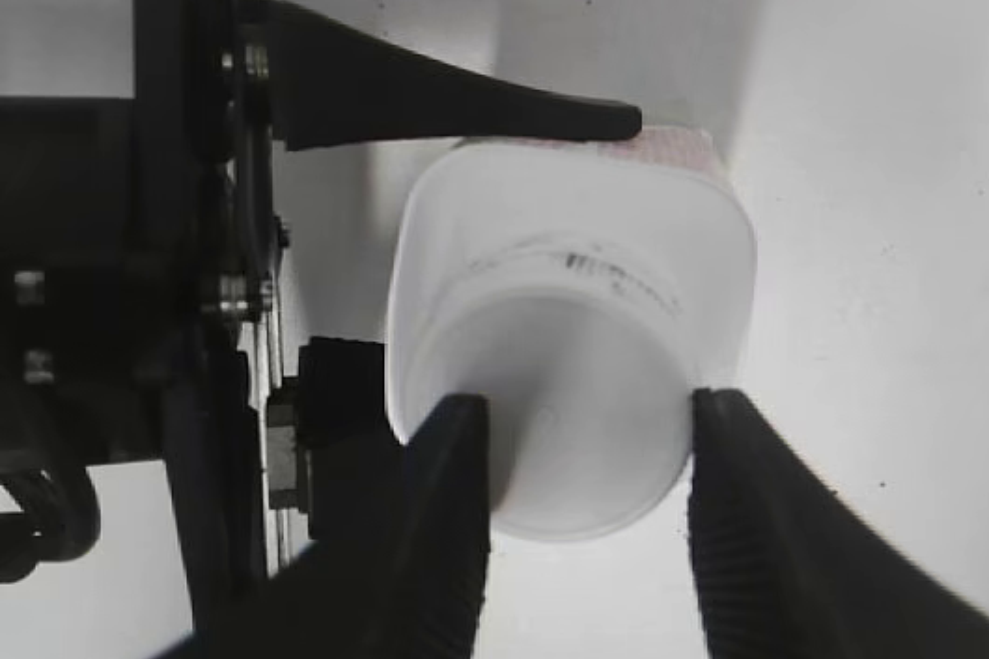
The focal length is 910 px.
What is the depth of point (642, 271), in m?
0.124
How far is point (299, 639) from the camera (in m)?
0.068
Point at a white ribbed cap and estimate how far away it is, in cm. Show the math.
Location: (583, 450)
Edges: (475, 304), (646, 509)
Span in the image = √((646 - 475)² + (509 - 304)²) = 267 px
Actual span ≈ 3.6 cm
Depth = focal length · actual span / span in the image = 910 · 3.6 / 267 = 12.3 cm
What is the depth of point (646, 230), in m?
0.134
